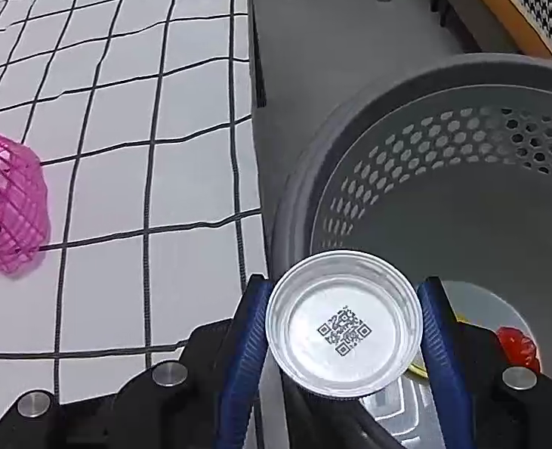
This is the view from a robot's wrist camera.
**Question:** If I'm looking through this camera, how far away is pixel x=21, y=224, in millimetres? Number only.
**Answer:** 172

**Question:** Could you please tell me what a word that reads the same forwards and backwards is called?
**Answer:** A palindrome

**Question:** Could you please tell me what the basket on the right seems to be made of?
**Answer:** Grey plastic

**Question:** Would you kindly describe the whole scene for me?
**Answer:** A gripper with dark blue fingers is holding a round, pale item with a QR code on it. To the left is a white surface with a dark grid pattern and a bright pink netted item at its edge, and to the right is a grey basket with holes in its side and a few items inside. A grey floor can be seen behind them.

**Question:** How far does the camera sit from the checked tablecloth at x=81, y=6, in millimetres? Number only.
**Answer:** 282

**Question:** What's the camera depth reading for the grey perforated basket at x=496, y=89, in millimetres? Number only.
**Answer:** 262

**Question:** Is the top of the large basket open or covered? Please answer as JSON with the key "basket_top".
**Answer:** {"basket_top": "open"}

